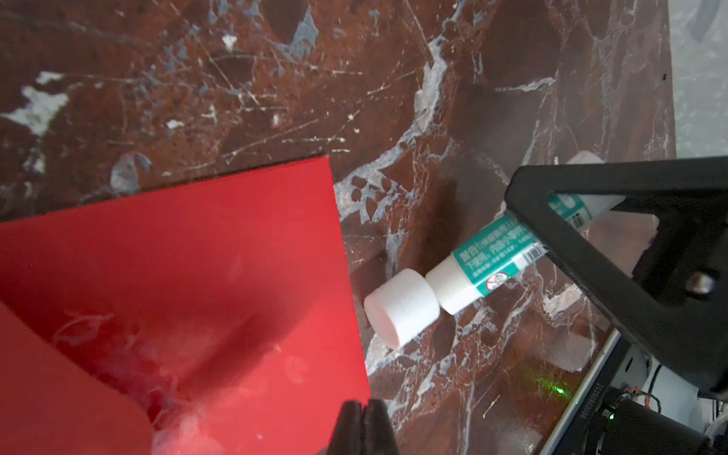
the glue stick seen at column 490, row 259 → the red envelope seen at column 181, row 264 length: 11.5 centimetres
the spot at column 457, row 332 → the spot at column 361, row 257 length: 7.8 centimetres
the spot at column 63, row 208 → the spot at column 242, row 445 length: 9.1 centimetres
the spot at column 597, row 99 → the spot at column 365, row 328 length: 22.6 centimetres
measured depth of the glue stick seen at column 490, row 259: 13.8 centimetres
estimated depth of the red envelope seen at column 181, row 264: 10.1 centimetres
